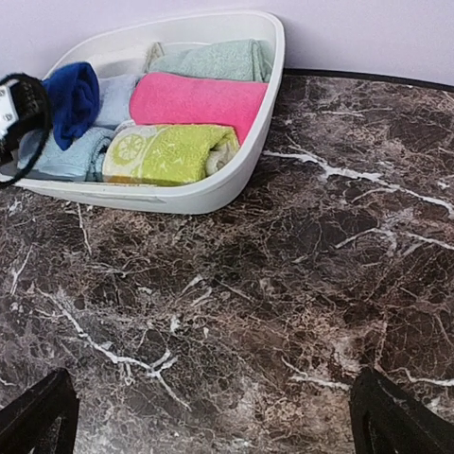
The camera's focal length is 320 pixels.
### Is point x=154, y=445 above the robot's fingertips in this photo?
no

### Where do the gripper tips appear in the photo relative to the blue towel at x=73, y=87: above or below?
below

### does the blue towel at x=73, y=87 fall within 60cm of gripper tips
yes

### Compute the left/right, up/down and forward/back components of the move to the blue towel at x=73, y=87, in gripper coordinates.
left: 15.4cm, up: 9.2cm, forward: 28.4cm

